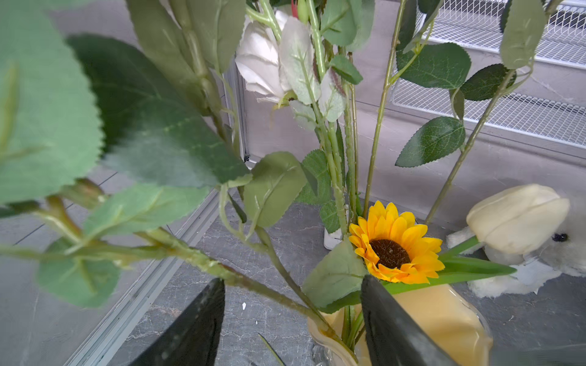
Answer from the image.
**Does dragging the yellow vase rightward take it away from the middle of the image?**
yes

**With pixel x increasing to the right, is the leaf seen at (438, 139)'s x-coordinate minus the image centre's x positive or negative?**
positive

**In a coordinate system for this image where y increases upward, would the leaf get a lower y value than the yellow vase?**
no

